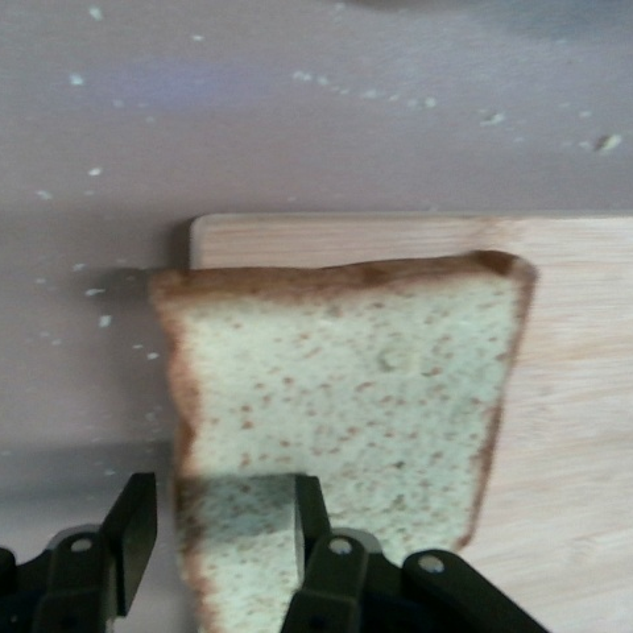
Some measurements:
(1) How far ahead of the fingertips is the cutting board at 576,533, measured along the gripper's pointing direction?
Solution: roughly 0.062 m
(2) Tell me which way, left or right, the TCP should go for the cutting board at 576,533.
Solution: right
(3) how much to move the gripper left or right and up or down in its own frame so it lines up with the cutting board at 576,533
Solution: 0.156 m right / 0.047 m down
